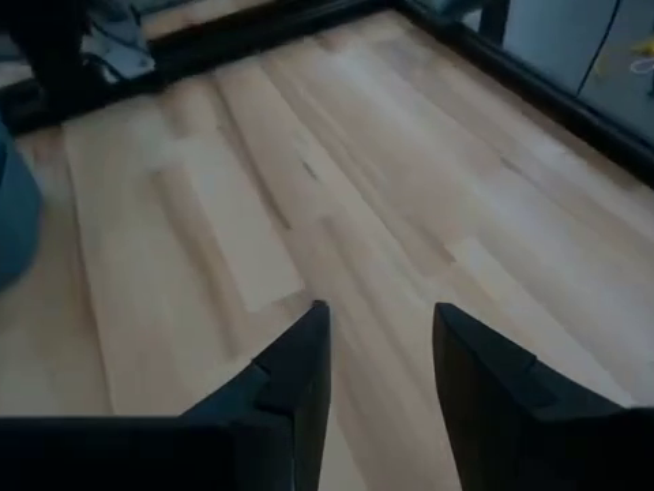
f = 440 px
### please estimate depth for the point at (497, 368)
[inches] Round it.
3 inches.

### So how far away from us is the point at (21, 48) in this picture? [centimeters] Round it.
40 centimeters.

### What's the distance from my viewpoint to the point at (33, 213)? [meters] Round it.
0.34 meters.

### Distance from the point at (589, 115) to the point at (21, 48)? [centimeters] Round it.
49 centimeters.

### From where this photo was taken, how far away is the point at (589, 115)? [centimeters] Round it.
34 centimeters.

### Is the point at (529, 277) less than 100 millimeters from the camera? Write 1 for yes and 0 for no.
0

